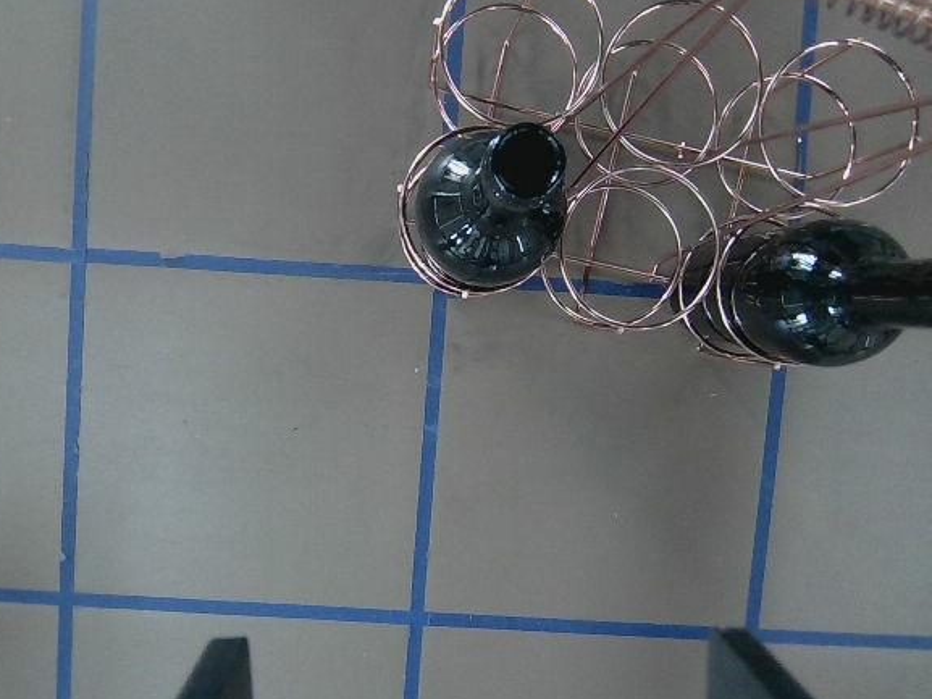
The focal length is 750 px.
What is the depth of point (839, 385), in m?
0.519
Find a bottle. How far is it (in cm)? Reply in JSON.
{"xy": [503, 242], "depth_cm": 33.2}
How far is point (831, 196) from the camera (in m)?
0.509
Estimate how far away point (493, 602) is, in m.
0.528
